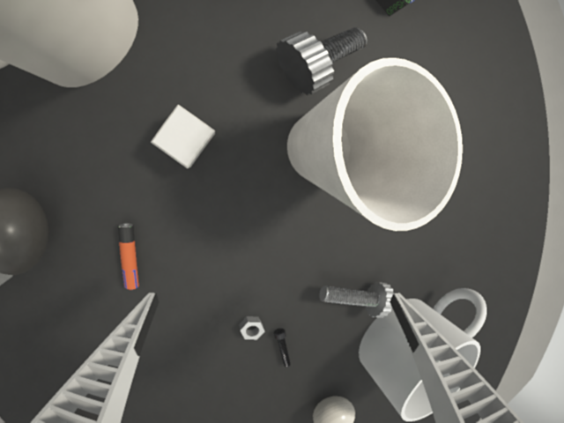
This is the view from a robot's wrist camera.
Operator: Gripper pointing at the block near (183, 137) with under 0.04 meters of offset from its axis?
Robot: no
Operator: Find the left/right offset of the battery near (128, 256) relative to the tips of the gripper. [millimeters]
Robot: From here, 93 millimeters left.
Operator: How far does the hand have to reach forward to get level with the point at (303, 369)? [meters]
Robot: Roughly 0.046 meters ahead of the tips.
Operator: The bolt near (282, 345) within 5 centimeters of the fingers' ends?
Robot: no
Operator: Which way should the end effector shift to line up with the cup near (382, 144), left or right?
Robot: Looks like right.
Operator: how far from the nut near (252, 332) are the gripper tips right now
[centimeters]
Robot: Something like 10.0 centimeters.
